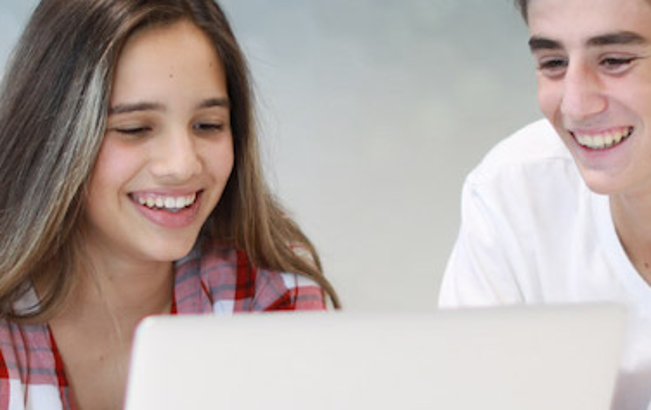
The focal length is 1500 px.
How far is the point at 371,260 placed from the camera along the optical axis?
10.6 ft

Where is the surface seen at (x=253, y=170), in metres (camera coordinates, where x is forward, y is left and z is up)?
(1.89, 0.09, 0.04)

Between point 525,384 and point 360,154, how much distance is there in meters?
2.06

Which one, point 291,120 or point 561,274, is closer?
point 561,274

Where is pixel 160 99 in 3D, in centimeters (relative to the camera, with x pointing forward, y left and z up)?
(174, 19, 12)

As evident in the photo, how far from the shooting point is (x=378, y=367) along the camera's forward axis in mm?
1114

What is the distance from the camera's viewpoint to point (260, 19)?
3139 millimetres

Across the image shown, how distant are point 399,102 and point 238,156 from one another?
1369 millimetres

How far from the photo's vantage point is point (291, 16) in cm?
316

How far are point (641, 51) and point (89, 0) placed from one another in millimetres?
639

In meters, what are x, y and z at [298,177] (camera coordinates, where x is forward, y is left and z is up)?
(3.18, 0.06, 0.06)

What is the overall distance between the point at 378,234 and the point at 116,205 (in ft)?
5.01

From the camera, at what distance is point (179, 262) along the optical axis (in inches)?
76.0

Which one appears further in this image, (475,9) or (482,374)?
(475,9)

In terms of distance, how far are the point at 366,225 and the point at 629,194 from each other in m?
1.42

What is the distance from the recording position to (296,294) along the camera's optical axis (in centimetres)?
190

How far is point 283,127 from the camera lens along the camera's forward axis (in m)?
3.16

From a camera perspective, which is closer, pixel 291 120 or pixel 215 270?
pixel 215 270

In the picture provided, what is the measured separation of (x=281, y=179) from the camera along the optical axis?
10.4 feet

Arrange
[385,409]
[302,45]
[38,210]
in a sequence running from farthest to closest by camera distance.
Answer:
[302,45]
[38,210]
[385,409]

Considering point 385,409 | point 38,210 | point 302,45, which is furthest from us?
point 302,45

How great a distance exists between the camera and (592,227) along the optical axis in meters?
1.91

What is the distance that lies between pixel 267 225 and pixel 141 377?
0.87 m
